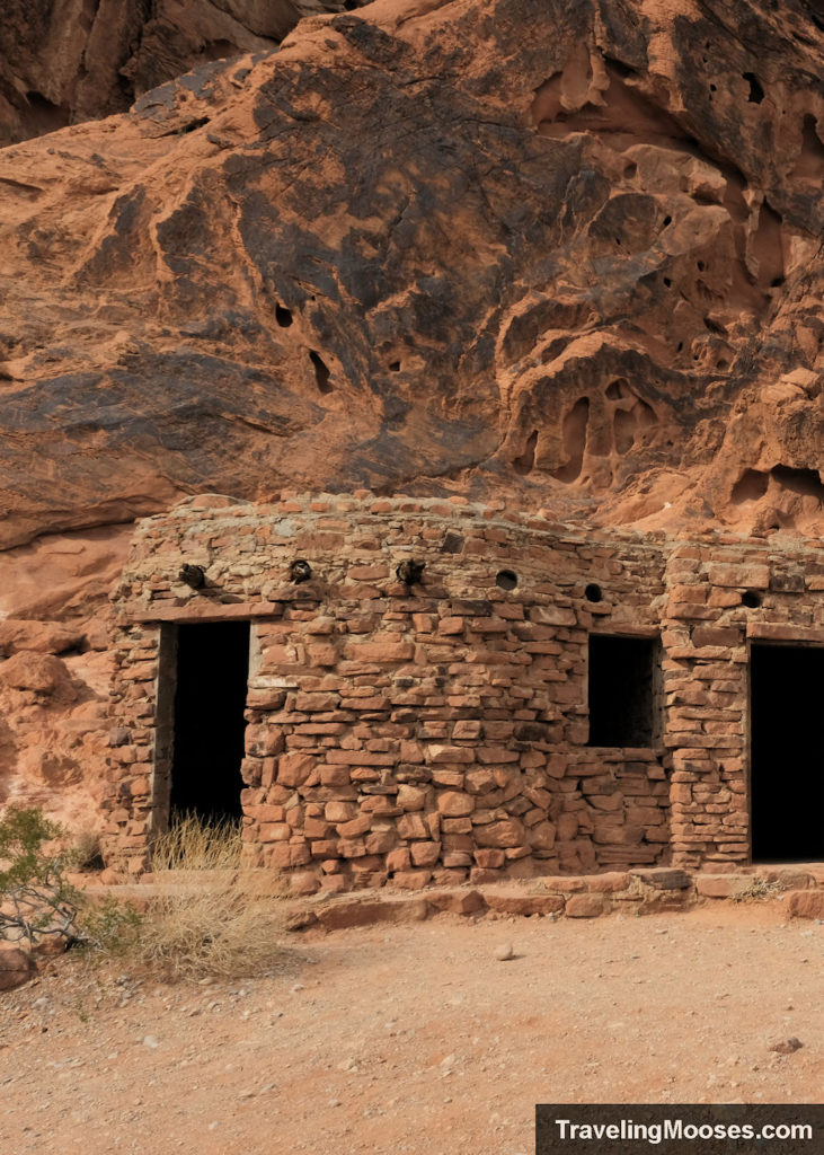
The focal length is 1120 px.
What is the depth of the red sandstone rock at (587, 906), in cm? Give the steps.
Edges: (564, 908), (605, 908)
Actual size ~ 32.0 cm
Size in the image = 605 - 564 = 41 px
Distance = focal length * actual size / size in the image = 1120 * 32.0 / 41 = 874.1 cm
